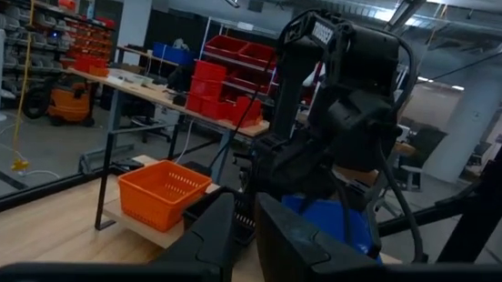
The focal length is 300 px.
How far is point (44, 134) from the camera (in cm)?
306.4
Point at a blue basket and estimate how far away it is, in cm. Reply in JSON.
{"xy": [179, 55], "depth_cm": 438.7}
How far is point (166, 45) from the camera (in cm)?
444.1
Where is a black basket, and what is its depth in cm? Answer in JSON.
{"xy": [192, 210], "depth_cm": 46.8}
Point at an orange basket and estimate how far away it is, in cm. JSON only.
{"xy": [161, 187], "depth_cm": 60.0}
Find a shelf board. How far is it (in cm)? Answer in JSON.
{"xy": [232, 60], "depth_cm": 360.3}
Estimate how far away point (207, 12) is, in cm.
464.0
